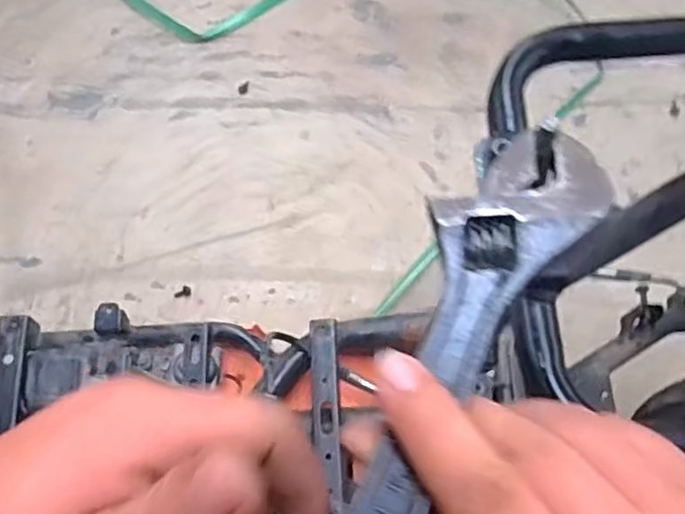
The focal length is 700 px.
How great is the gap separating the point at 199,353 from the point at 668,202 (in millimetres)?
405

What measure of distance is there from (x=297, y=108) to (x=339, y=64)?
4.40 inches

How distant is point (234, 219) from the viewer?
1.034m

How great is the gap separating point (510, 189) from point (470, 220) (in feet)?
0.055

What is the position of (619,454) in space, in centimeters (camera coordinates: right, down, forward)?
(8.1, 5.9, 20.4)

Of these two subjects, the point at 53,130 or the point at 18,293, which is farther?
the point at 53,130

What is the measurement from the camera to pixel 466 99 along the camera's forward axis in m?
1.136

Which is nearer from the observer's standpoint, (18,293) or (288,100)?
(18,293)

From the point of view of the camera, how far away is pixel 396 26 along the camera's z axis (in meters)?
1.204

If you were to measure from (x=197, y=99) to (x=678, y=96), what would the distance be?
0.738 meters

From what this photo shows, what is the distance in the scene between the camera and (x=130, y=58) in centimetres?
115.8

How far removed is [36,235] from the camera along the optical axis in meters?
0.996

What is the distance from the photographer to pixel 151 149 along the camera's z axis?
1079 mm

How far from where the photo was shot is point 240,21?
1.208 metres

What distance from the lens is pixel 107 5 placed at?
1.198 meters

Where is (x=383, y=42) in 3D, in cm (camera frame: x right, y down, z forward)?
(6.3, -33.3, 119.2)

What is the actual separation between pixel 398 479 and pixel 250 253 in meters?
0.829

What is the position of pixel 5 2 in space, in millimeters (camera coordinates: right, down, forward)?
(-551, -405, 1193)

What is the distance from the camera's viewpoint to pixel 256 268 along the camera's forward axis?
995 mm

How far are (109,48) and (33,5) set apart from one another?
0.152m
